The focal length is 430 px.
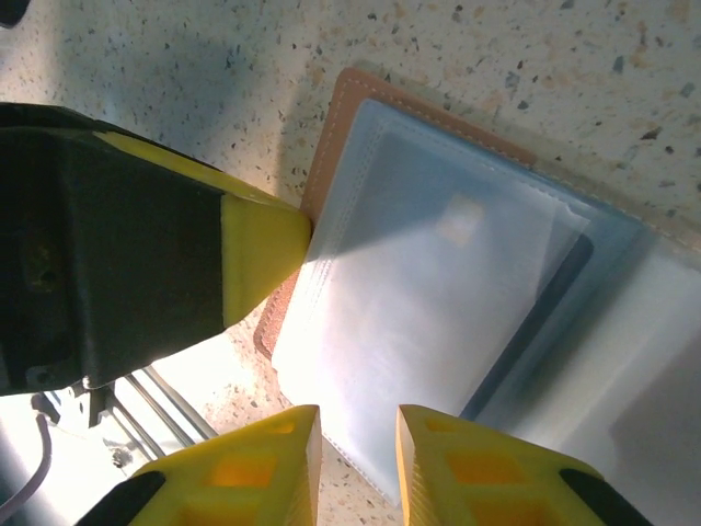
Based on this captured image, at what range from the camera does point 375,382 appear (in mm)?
124

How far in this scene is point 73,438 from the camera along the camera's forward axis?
0.317 metres

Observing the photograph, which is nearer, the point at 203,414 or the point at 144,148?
the point at 144,148

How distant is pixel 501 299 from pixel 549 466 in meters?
0.041

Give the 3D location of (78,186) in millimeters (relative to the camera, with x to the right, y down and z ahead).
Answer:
(-57, -17, 88)

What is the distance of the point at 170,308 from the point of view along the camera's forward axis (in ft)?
0.339

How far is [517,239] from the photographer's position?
0.094m

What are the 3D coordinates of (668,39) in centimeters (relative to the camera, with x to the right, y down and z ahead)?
(6.0, -4.3, 8.0)

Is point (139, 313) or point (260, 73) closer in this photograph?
point (139, 313)

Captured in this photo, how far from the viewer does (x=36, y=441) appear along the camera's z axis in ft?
1.248

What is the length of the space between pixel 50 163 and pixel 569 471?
111mm

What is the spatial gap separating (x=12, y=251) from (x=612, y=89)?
0.131 meters

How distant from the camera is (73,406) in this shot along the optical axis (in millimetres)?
297

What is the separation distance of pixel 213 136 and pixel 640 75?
134mm

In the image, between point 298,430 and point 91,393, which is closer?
point 298,430

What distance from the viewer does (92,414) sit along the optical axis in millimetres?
272

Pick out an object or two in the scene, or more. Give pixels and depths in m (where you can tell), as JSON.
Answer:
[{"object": "clear sleeves", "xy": [438, 274]}, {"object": "credit card", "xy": [537, 329], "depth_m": 0.094}]

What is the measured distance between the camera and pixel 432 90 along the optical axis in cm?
10.8
